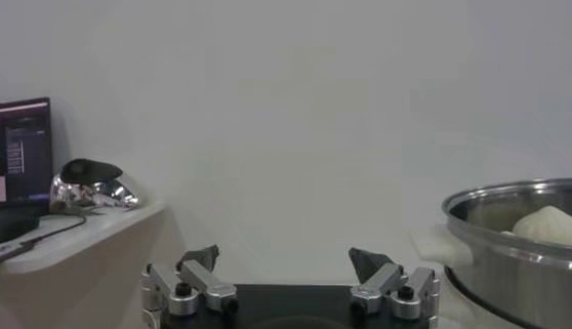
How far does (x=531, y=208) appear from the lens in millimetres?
447

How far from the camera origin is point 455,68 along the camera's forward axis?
0.664 meters

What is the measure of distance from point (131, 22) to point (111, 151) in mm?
301

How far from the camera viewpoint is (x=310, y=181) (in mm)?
712

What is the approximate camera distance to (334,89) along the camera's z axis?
2.289 ft

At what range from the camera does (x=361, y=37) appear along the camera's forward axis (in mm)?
687

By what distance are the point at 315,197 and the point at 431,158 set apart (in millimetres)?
240

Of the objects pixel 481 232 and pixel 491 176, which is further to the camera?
pixel 491 176

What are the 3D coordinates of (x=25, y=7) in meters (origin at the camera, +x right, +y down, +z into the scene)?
(-0.640, -0.384, 0.805)

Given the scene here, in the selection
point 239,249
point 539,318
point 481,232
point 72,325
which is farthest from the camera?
point 72,325

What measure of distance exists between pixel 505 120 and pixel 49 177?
989mm

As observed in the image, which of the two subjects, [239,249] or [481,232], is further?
[239,249]

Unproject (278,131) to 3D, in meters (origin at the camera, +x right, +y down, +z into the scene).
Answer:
(-0.017, -0.069, 0.718)

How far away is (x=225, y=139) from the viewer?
2.419 feet

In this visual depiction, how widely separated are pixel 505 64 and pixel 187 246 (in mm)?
750

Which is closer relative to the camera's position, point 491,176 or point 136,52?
point 491,176

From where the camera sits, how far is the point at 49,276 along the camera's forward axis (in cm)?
83.4

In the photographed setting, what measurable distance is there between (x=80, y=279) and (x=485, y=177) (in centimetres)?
95.3

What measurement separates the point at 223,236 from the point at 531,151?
63.3 cm

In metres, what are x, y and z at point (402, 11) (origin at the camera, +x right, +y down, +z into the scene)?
(0.226, -0.297, 0.675)

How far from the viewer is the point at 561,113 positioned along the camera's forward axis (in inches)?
25.23

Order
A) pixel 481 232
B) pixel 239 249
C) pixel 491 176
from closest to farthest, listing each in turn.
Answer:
1. pixel 481 232
2. pixel 491 176
3. pixel 239 249

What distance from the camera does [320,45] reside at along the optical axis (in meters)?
0.699
